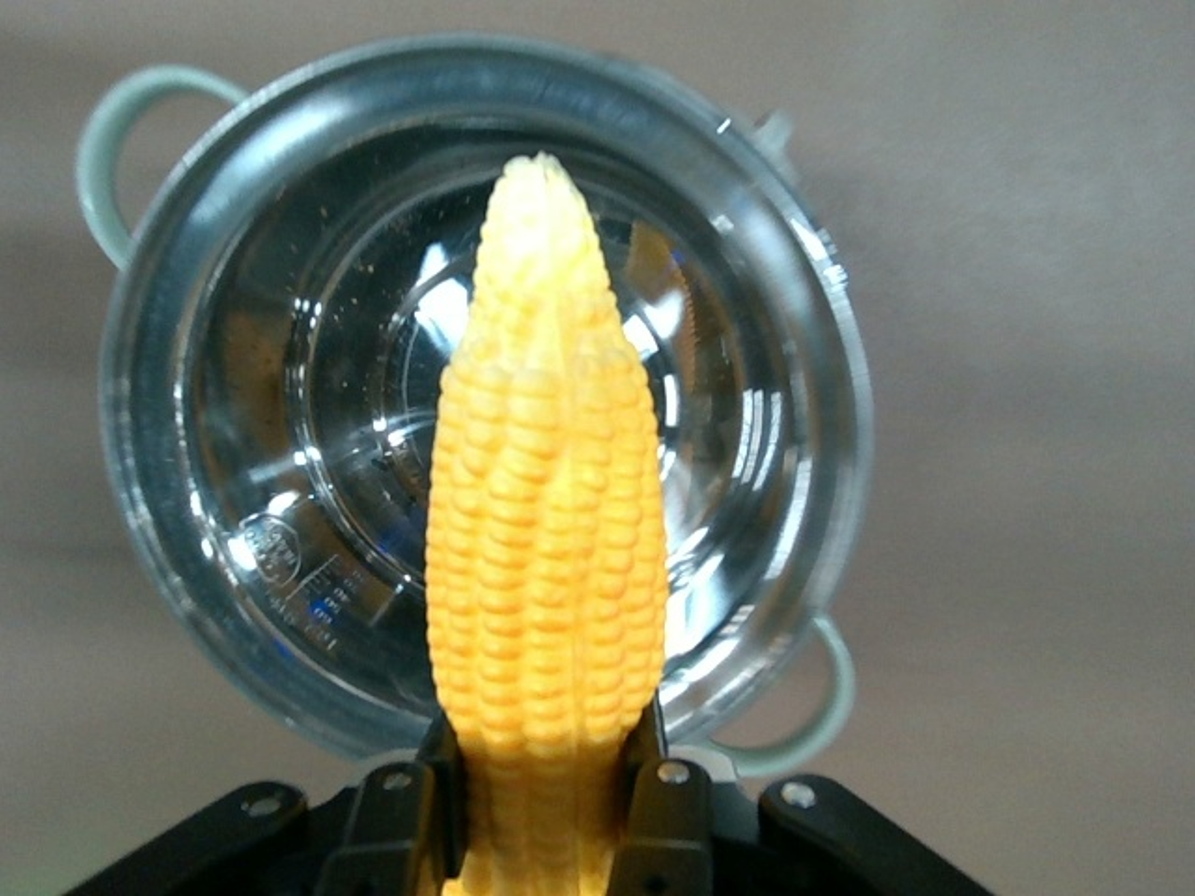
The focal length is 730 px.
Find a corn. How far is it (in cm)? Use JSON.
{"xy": [546, 523], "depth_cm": 11.8}
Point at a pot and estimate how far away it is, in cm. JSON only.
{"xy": [281, 560], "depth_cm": 26.8}
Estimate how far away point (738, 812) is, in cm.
11.3
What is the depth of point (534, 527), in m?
0.118
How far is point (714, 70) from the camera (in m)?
0.310
